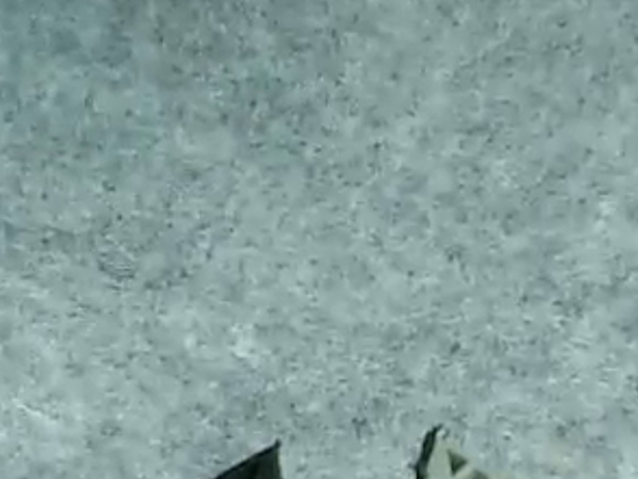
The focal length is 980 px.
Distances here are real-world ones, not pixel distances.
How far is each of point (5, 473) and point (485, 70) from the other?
108mm

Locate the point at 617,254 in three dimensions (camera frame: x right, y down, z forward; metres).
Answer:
(0.049, 0.003, 0.161)

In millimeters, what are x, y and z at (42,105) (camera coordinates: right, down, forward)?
(-43, -21, 157)

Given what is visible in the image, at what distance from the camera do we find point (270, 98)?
0.156 meters

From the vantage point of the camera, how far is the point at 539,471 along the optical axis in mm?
172

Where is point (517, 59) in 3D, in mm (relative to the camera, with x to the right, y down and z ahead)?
(31, -28, 154)

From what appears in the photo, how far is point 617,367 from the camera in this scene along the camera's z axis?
166 millimetres

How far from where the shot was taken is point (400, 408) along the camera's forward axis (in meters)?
0.169

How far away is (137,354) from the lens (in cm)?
16.7

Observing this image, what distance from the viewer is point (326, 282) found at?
0.163 meters

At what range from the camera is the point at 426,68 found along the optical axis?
15.4cm

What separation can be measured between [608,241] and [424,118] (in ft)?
0.120

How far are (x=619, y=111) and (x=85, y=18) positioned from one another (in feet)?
0.273

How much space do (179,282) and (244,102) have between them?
32mm

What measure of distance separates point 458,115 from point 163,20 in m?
0.048

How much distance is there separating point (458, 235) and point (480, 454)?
4.1 cm

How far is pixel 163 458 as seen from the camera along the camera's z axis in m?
0.172

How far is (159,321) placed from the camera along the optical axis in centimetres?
16.6
